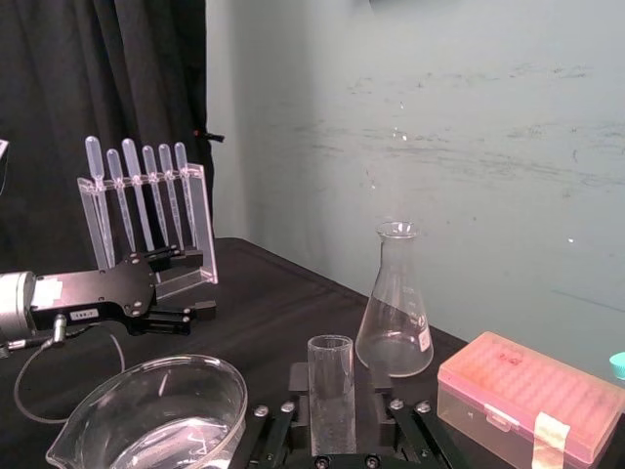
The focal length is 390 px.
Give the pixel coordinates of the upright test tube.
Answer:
[331,382]

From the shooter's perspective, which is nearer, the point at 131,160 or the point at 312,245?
the point at 131,160

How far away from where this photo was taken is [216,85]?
1.321 metres

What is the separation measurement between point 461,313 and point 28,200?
112.1 centimetres

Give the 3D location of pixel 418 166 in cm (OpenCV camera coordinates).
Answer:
(20.4, -14.8, 76.8)

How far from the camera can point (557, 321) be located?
633mm

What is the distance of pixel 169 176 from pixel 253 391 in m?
0.323

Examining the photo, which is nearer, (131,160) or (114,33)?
(131,160)

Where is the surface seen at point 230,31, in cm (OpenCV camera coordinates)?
(-26.0, -63.8, 116.5)

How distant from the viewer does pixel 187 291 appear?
617 millimetres

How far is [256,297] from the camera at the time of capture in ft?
1.927

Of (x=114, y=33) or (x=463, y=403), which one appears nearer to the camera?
(x=463, y=403)

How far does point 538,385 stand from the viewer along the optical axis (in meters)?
0.307

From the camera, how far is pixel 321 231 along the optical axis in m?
1.072

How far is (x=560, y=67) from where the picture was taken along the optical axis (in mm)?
539

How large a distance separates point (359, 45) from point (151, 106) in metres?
0.463

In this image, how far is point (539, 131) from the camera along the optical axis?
58.0cm

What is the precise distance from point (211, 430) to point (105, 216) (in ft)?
1.202
